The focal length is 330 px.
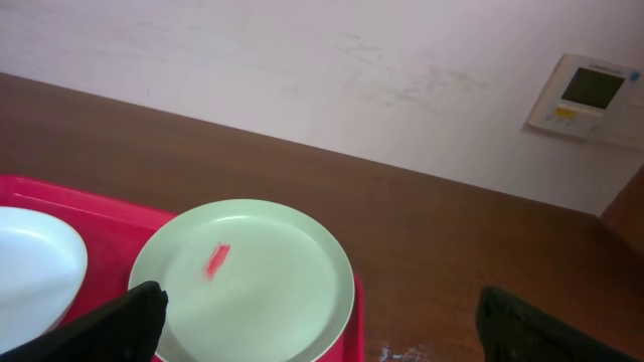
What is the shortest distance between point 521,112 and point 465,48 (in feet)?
0.52

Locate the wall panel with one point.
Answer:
(589, 96)

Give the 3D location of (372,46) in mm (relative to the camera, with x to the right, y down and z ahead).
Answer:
(89, -220, 539)

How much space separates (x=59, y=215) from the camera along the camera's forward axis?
12.98 inches

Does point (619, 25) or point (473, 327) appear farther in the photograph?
point (619, 25)

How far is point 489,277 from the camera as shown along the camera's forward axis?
40.8cm

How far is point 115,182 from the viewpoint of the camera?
0.40 m

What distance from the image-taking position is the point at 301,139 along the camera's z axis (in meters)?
0.63

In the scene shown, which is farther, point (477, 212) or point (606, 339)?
point (477, 212)

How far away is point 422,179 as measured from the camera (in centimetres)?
62.0

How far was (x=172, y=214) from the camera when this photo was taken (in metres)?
0.34

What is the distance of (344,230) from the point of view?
422 mm

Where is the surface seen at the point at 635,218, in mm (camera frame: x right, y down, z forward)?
(587, 72, 601)

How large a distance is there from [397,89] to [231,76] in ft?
0.96

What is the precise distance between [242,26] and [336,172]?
0.949 feet

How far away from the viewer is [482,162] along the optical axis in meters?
0.63

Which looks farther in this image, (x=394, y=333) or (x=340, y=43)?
(x=340, y=43)

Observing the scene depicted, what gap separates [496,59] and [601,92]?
188 millimetres
